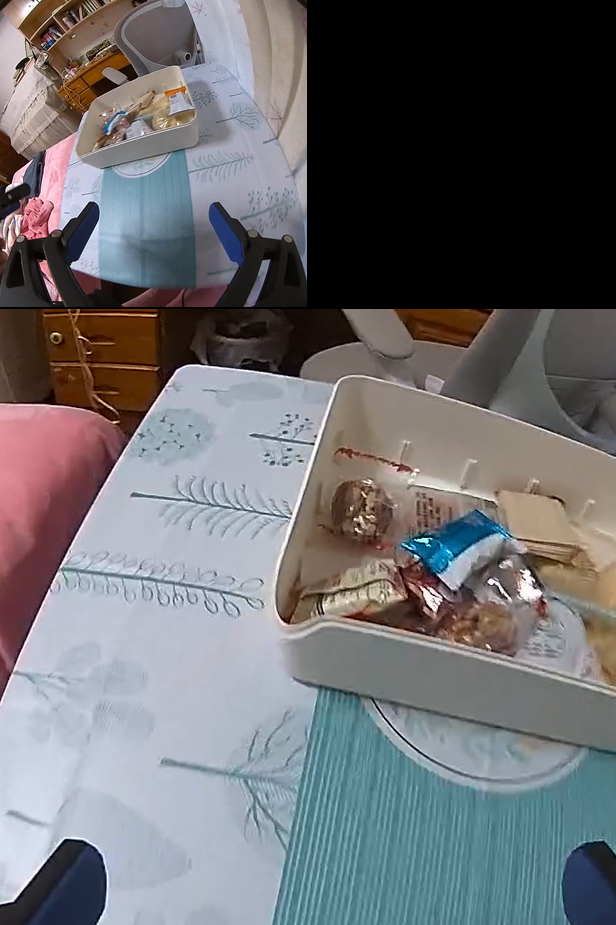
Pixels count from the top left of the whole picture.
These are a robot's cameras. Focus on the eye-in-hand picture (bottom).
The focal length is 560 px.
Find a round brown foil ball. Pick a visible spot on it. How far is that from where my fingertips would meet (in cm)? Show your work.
Where the fingertips would meet: at (328, 834), depth ≈ 13.1 cm
Round brown foil ball: at (364, 510), depth ≈ 40.5 cm
Forward = object depth - fingertip depth = 40.5 - 13.1 = 27.4 cm
Right of the fingertips ≈ 2.6 cm
Down from the fingertips ≈ -16.9 cm
Straight-line distance = √(forward² + right² + down²) = √(27.4² + 2.6² + (-16.9)²) = 32.3 cm
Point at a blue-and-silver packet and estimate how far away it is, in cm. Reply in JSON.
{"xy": [454, 547], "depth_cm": 33.5}
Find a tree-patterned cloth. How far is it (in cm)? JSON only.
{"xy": [169, 655], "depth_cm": 35.3}
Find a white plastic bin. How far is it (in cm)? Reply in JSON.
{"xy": [476, 699], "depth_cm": 33.9}
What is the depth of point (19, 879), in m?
0.271
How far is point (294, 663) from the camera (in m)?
0.345
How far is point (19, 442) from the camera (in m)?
0.603
